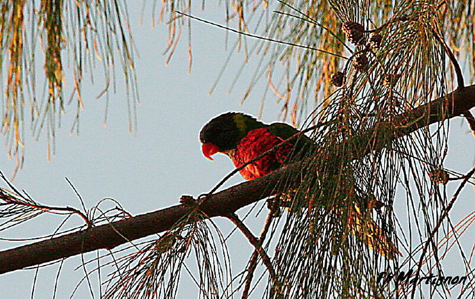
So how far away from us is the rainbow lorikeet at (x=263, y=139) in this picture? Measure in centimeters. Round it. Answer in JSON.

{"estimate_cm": 113}

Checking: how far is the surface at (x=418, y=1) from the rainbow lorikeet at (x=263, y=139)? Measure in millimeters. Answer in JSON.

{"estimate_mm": 404}

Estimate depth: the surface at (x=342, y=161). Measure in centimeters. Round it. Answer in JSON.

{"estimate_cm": 70}

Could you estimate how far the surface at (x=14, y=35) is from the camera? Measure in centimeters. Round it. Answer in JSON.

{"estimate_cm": 95}

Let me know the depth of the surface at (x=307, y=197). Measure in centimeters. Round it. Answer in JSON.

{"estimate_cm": 71}

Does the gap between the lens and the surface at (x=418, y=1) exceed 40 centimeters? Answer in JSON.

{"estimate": true}

